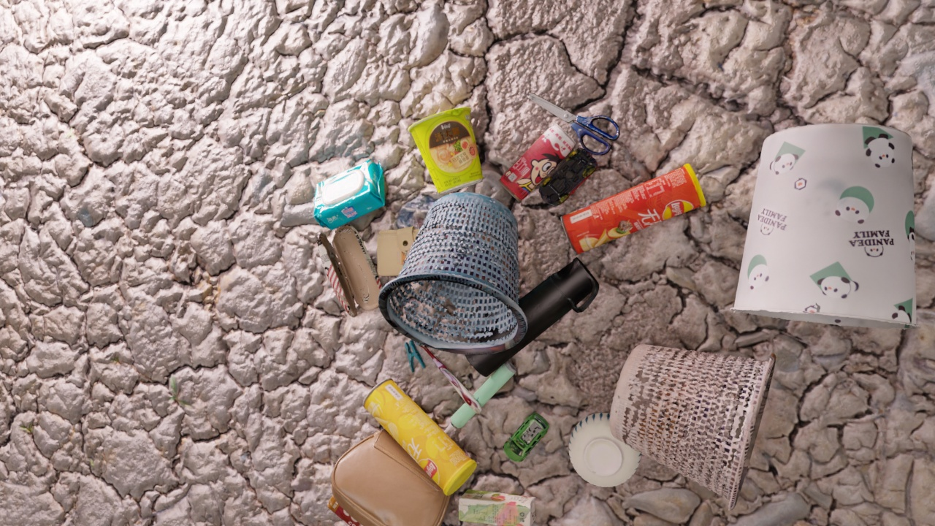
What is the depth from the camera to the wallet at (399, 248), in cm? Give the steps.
Edge pixels: (396, 229), (396, 276)
Physical size across the line of sight ≈ 8.3 cm
Apparent size = 276 − 229 = 47 px
Focal length ≈ 670 px
Distance from the camera = focal length × physical size ÷ apparent size = 670 × 8.3 ÷ 47 = 118.3 cm
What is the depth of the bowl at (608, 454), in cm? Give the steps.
Edge pixels: (578, 422), (625, 482)
Physical size across the line of sight ≈ 12.1 cm
Apparent size = √((625 − 578)² + (482 − 422)²) = 76 px
Distance from the camera = focal length × physical size ÷ apparent size = 670 × 12.1 ÷ 76 = 106.7 cm
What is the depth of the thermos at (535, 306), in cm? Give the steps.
Edge pixels: (467, 360), (592, 275)
Physical size across the line of sight ≈ 24.7 cm
Apparent size = √((592 − 467)² + (360 − 275)²) = 151 px
Distance from the camera = focal length × physical size ÷ apparent size = 670 × 24.7 ÷ 151 = 109.6 cm
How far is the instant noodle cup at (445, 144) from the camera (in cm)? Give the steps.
Edge pixels: (437, 113), (460, 188)
Physical size across the line of sight ≈ 13.2 cm
Apparent size = √((460 − 437)² + (188 − 113)²) = 78 px
Distance from the camera = focal length × physical size ÷ apparent size = 670 × 13.2 ÷ 78 = 113.4 cm
